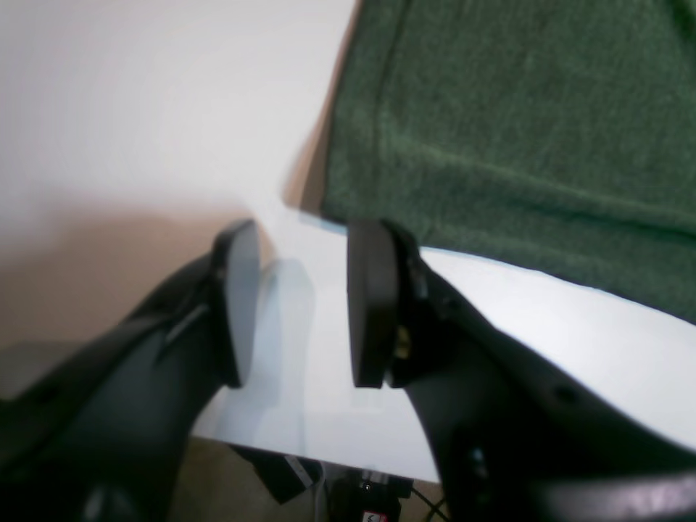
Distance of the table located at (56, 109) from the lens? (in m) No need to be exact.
0.13 meters
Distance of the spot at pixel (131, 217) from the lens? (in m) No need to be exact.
0.14 meters
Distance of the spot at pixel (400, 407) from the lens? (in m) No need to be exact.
0.15 meters
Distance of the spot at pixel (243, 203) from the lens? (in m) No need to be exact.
0.15 meters
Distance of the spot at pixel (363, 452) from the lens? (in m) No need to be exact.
0.15 meters
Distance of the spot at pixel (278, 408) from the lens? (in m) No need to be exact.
0.15 meters
